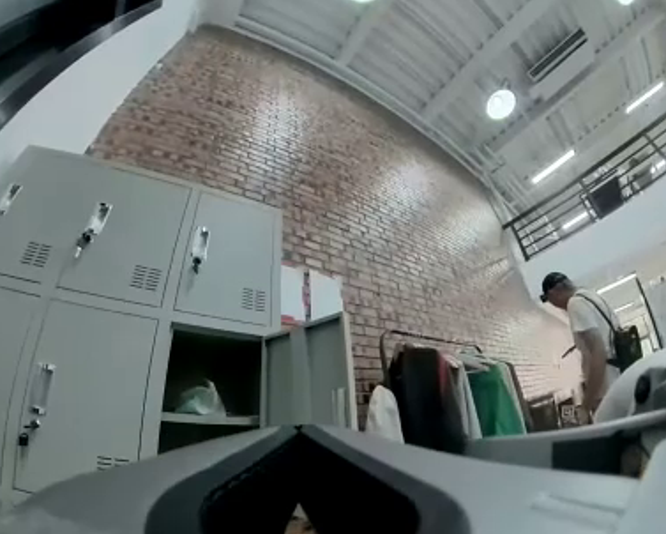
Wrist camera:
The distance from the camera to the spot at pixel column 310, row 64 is 10.2 feet.
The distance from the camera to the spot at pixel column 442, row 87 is 12.5 feet.
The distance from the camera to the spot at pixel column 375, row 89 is 11.7 feet.
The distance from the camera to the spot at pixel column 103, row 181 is 1.9 feet.
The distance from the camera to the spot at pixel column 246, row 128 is 5.6 feet.
